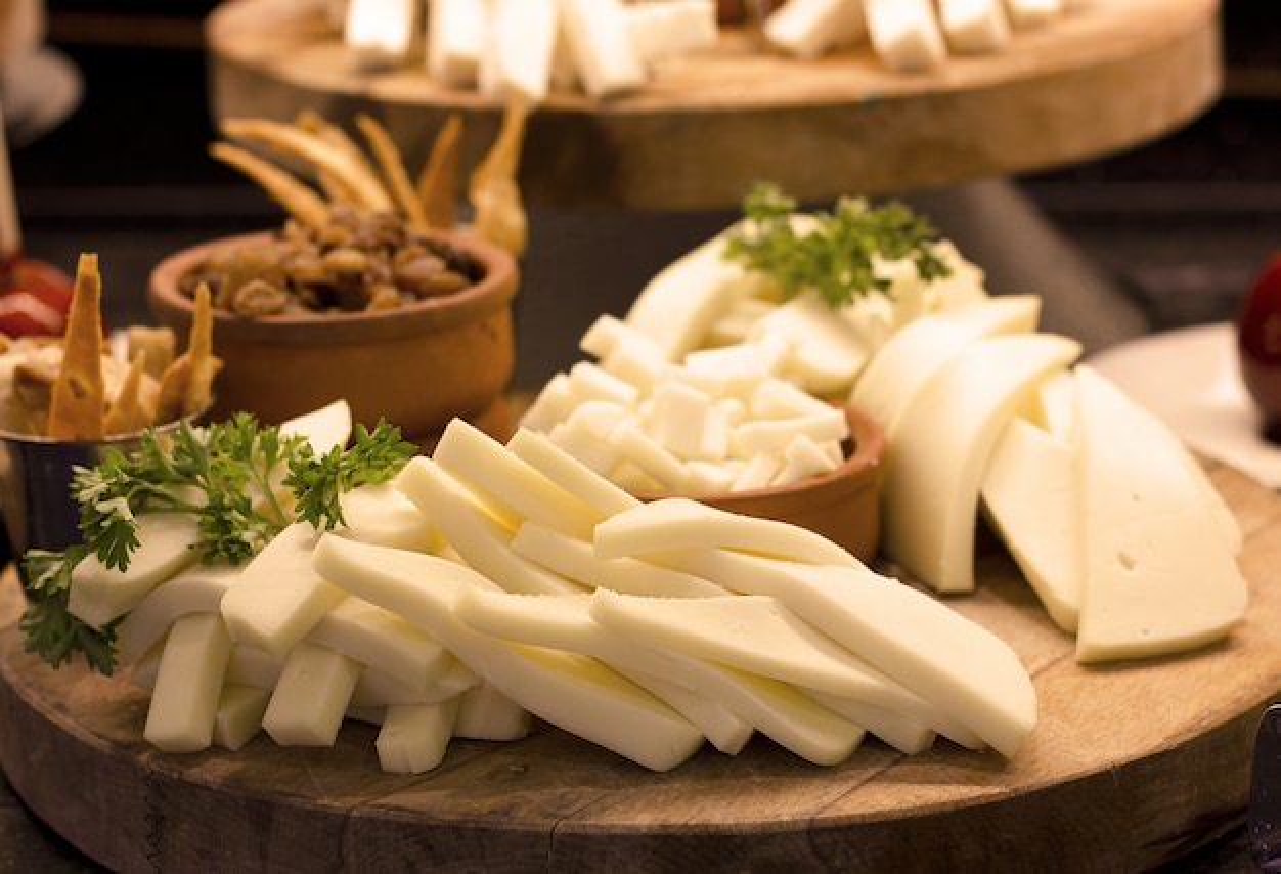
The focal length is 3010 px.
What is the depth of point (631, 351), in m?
0.91
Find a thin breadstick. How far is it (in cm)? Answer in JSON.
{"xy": [80, 361], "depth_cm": 84.1}
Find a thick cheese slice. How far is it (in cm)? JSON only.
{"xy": [672, 670], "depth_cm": 76.2}
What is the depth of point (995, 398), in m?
0.89
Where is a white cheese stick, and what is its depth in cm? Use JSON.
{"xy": [514, 664], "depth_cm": 77.0}
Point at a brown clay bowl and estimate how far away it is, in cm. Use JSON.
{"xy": [361, 351], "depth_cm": 90.9}
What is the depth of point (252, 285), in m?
0.91
